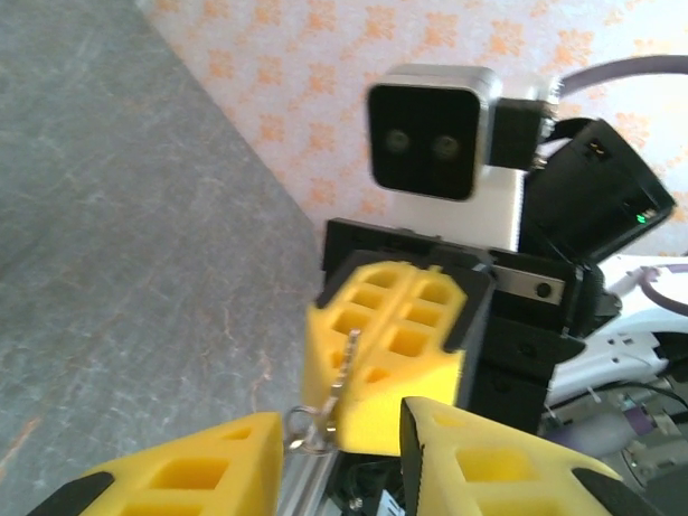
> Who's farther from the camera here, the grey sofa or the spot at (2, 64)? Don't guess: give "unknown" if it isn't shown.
unknown
> depth of the spot at (239, 95) relative to the spot at (245, 495), how much more
A rough figure will do. Say it as you would aloud.
seventy-one centimetres
> 20 centimetres — is the spot at (17, 109) closer than that to the camera?
no
> What is the depth value of the key? A rough figure will do. Say it as you would aloud. Don't guess: give "unknown" if it isn't shown.
twelve centimetres
